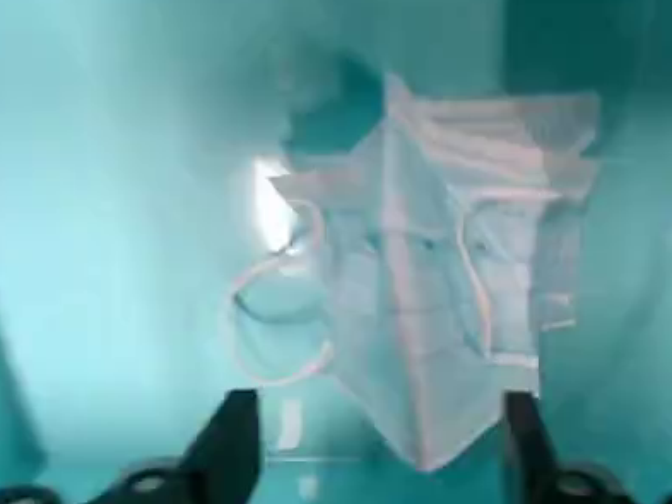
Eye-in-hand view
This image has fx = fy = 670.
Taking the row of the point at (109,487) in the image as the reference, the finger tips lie above it.
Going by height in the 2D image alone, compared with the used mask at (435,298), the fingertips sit lower.
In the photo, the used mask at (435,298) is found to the right of the gripper.
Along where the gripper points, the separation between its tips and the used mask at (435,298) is 6.1 centimeters.
